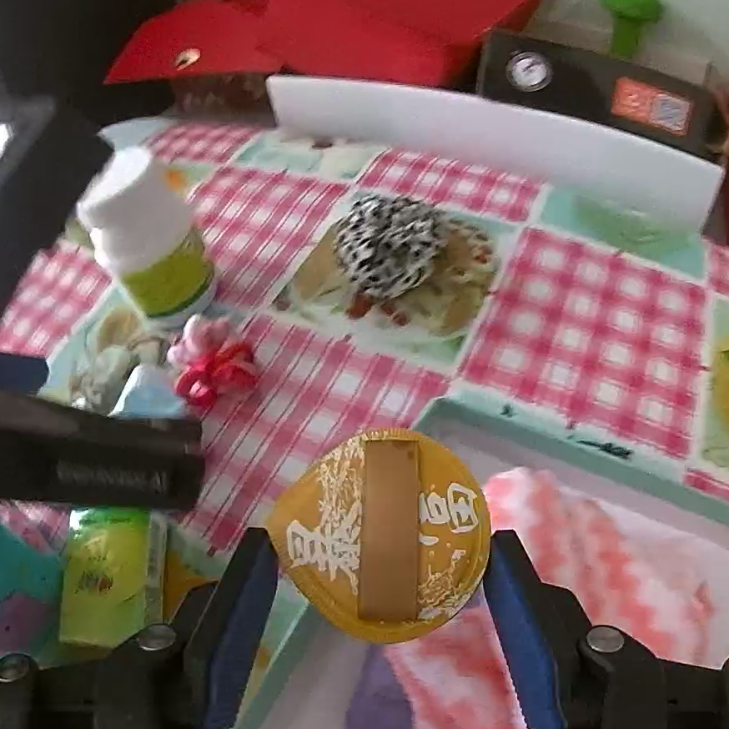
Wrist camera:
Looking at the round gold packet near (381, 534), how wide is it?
4.8 centimetres

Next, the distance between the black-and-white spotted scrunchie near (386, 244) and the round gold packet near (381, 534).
17.3 centimetres

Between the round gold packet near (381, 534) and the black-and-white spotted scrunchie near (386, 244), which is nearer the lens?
the round gold packet

